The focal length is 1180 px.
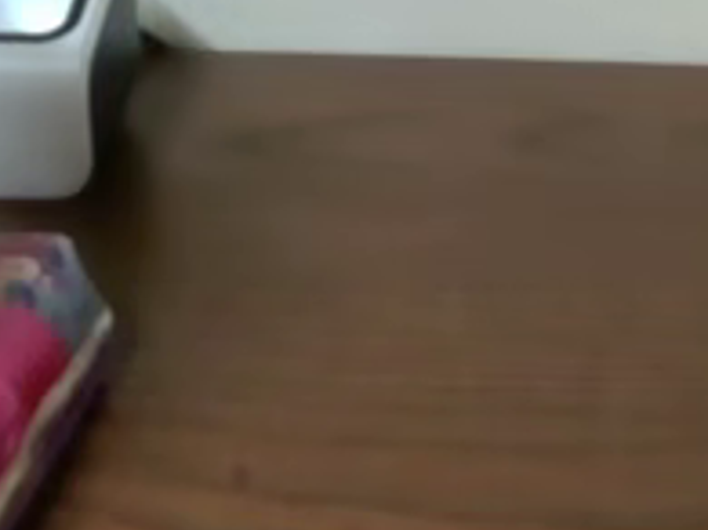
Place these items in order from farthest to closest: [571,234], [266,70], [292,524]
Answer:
[266,70] > [571,234] > [292,524]

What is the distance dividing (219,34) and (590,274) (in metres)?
0.271

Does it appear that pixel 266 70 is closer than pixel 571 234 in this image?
No

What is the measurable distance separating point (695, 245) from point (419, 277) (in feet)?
0.356

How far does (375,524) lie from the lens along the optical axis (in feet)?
1.096

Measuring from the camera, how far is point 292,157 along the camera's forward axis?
52.1 centimetres

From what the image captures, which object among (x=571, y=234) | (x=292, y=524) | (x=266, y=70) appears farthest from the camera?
(x=266, y=70)

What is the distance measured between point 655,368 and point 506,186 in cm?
13.0

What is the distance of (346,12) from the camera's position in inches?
23.66

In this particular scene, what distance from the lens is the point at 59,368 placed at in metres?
0.341

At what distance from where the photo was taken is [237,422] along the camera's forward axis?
14.69 inches

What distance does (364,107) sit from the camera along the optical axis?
0.561 m

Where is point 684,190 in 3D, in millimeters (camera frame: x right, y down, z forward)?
(138, -31, 484)

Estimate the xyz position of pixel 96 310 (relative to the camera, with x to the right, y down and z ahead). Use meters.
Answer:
(-0.078, 0.014, 0.366)

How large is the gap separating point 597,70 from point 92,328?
323 millimetres

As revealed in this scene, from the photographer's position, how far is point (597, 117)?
1.778 feet

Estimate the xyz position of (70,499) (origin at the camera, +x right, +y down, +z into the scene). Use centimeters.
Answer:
(-8.1, 6.8, 34.9)

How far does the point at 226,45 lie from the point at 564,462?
344mm

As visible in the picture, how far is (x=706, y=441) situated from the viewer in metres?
0.356

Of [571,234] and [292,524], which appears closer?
[292,524]

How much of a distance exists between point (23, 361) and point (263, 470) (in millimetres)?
77

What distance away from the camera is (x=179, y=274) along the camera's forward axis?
44.5 cm
